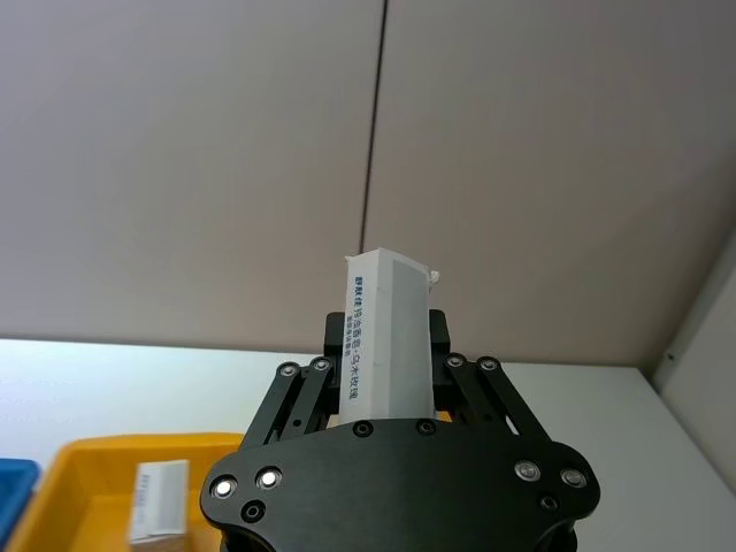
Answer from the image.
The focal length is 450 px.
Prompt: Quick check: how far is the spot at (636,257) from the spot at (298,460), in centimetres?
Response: 57.6

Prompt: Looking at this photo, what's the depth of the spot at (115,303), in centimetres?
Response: 55.1

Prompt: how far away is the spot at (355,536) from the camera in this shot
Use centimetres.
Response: 9.1

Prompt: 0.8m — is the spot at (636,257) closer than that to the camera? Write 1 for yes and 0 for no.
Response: 1

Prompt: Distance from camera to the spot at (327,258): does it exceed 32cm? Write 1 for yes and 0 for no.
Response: 1

